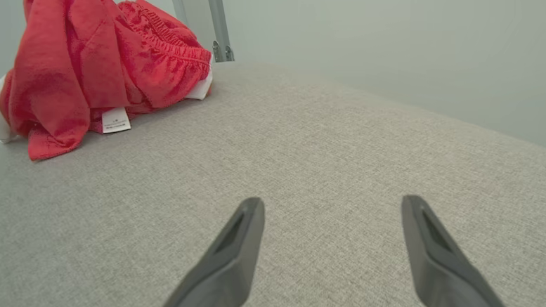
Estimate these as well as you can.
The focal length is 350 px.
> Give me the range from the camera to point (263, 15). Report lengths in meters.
0.923
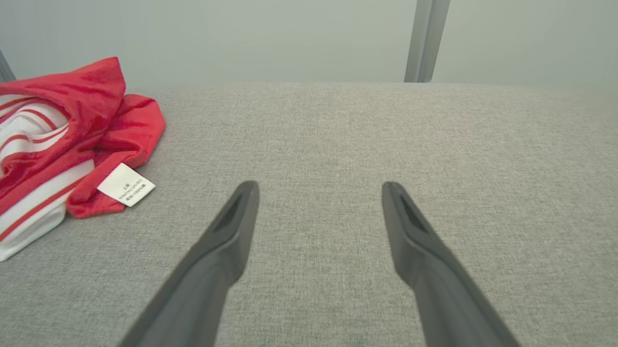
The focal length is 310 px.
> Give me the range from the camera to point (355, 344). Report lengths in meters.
0.151
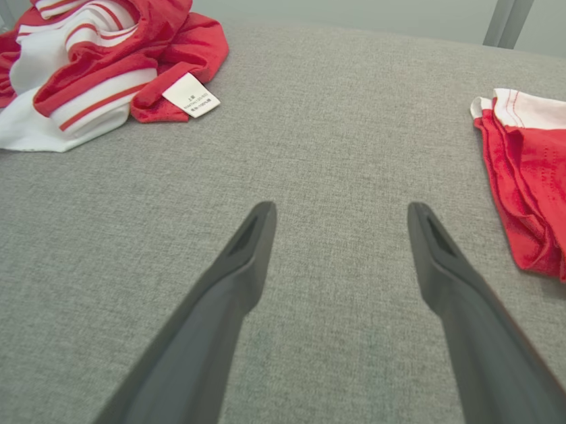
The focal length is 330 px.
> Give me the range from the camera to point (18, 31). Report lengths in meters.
0.279
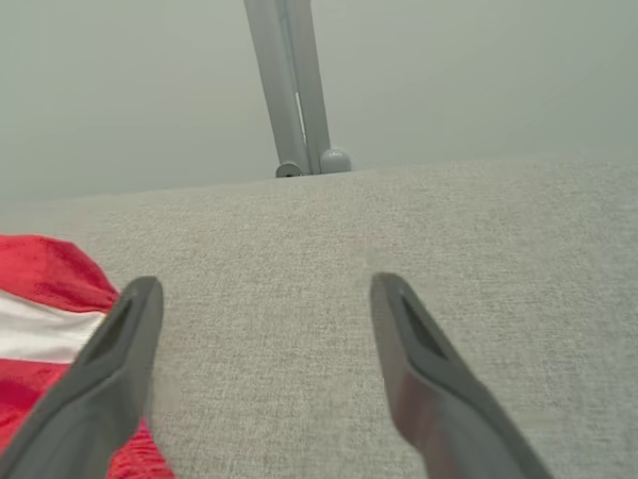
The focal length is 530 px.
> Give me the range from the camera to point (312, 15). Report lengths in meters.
0.570
